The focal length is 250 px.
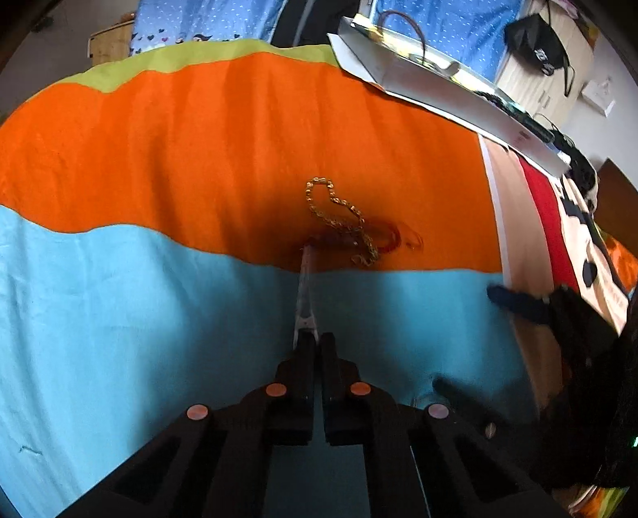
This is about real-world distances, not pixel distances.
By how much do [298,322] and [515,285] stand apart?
17.1 centimetres

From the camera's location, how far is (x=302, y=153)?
150 mm

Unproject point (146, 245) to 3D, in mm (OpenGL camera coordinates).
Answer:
(-81, 8, -98)

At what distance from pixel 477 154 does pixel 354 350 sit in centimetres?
20.4

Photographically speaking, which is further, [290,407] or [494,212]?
[494,212]

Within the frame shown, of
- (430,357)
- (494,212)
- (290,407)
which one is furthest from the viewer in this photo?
(494,212)

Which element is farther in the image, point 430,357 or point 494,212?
point 494,212

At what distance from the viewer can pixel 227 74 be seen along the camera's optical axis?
162mm

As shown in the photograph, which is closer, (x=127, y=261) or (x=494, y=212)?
(x=127, y=261)

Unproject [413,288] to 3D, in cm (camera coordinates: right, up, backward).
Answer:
(5.4, -1.6, -13.6)

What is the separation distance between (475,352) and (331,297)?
0.325 feet

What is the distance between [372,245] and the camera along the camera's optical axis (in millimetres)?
140

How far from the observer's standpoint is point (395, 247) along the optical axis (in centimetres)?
14.4

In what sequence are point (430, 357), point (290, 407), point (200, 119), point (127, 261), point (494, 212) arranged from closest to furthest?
point (290, 407) < point (127, 261) < point (430, 357) < point (200, 119) < point (494, 212)

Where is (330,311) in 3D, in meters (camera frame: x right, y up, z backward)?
(0.005, -0.024, -0.115)

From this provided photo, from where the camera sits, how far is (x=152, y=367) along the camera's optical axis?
0.242ft

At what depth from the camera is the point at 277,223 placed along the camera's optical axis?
0.13m

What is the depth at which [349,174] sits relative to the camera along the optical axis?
0.15 m

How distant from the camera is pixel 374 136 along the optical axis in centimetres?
16.2

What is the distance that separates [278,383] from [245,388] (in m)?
0.02

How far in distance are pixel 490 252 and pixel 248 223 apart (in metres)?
0.17

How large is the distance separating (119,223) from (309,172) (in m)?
0.11

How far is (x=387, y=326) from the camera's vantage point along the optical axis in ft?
0.39
